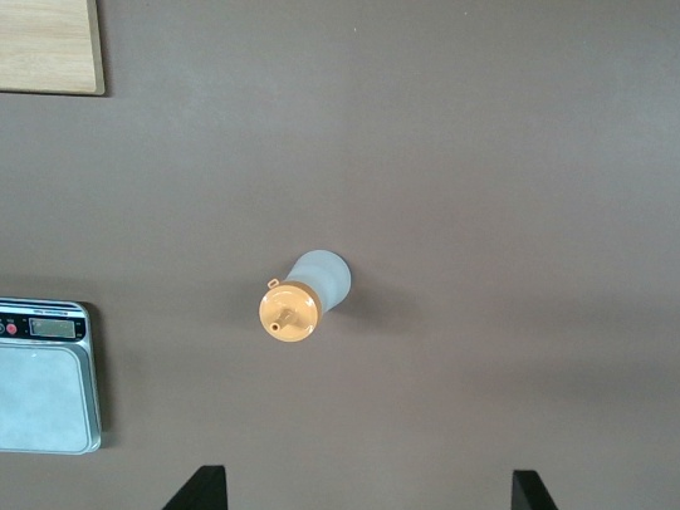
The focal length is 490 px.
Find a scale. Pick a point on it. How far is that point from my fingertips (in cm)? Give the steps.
Where the fingertips would meet: at (373, 480), depth ≈ 16.4 cm
Scale: at (48, 388), depth ≈ 59.5 cm
Forward = object depth - fingertip depth = 59.5 - 16.4 = 43.1 cm
Right of the fingertips ≈ -43.0 cm
Down from the fingertips ≈ 4.6 cm
Total distance = √(forward² + right² + down²) = √(43.1² + (-43.0)² + 4.6²) = 61.1 cm
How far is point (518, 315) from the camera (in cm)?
59.2
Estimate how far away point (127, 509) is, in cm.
67.9
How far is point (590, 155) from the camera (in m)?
0.54
